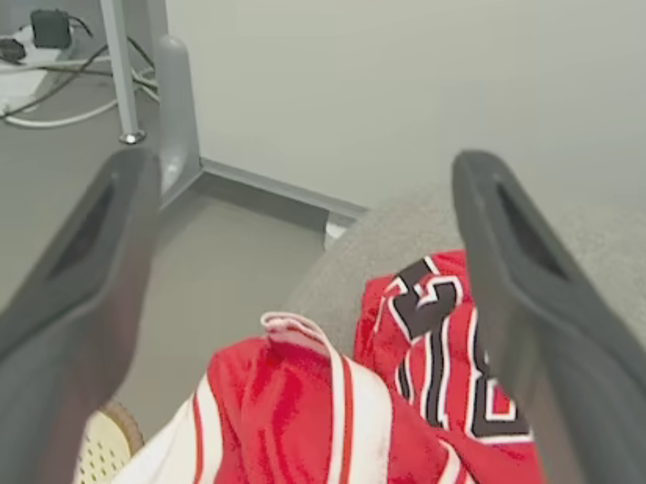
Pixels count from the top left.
What's the camera depth reading for the point at (609, 372)?
Answer: 7.3 centimetres
What's the camera depth reading for the point at (283, 166)?
Answer: 96.1 centimetres
What's the camera depth reading for the point at (632, 276)?
Answer: 42.2 centimetres
What's the camera depth reading for the point at (179, 135)?
Answer: 98.7 centimetres
